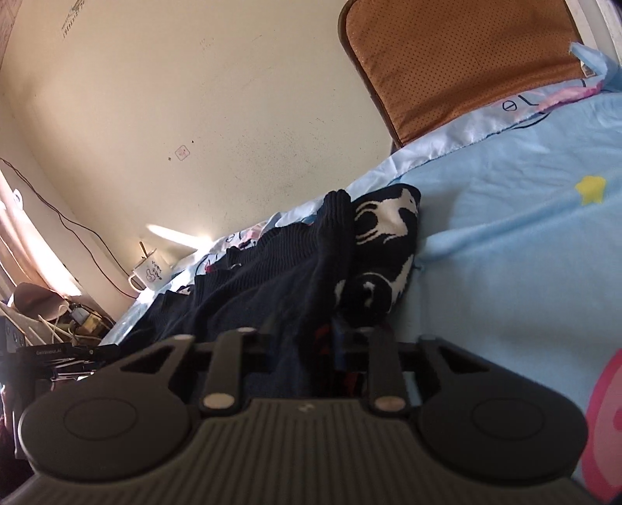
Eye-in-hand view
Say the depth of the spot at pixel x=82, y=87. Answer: 45.5 centimetres
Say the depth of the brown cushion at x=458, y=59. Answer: 28.2 centimetres
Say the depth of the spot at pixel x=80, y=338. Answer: 69.5 centimetres
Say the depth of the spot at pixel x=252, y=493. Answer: 3.3 centimetres
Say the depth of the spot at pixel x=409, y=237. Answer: 20.6 centimetres
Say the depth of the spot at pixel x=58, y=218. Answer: 69.1 centimetres
